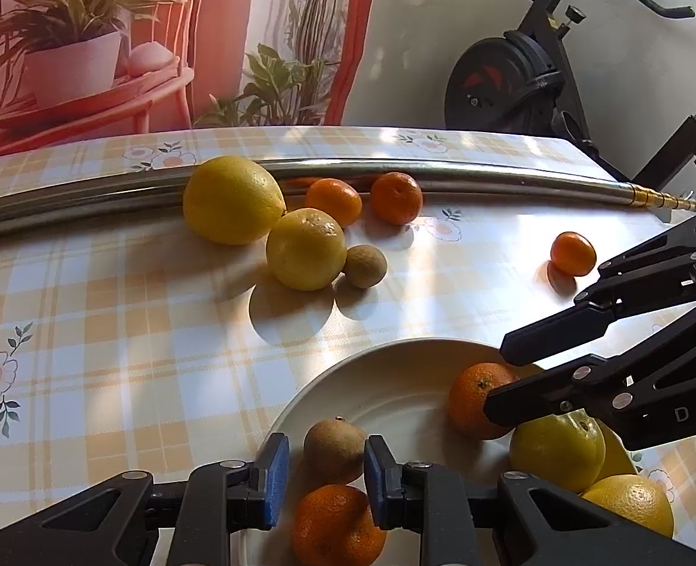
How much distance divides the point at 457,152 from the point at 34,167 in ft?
1.408

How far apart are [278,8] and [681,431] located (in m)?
0.842

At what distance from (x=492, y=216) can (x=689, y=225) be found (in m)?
0.205

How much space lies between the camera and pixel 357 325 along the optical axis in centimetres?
25.3

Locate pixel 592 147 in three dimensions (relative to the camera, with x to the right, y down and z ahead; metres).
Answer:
(0.514, -0.300, 0.811)

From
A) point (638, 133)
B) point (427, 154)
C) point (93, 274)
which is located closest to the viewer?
point (93, 274)

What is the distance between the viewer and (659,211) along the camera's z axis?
0.537 metres

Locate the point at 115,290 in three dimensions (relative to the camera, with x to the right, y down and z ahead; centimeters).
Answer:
(-13.4, 0.1, 23.4)

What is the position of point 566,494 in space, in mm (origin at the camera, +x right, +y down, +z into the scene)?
(48, 44, 80)

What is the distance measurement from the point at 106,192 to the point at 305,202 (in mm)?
136

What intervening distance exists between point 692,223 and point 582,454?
13.4 cm

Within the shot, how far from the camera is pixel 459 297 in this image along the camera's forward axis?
0.952ft

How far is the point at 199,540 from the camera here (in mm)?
64

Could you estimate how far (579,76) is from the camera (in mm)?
1191

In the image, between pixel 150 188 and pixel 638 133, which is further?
pixel 638 133

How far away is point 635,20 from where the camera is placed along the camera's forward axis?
971mm

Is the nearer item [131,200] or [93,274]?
[93,274]

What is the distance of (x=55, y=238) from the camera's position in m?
0.255

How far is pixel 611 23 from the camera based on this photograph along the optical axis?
1.049m

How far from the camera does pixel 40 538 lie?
5.4cm

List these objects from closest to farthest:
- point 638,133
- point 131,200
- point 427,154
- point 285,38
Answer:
point 131,200, point 427,154, point 285,38, point 638,133

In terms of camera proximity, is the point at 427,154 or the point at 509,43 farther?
the point at 509,43

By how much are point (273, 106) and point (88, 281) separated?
0.715 metres
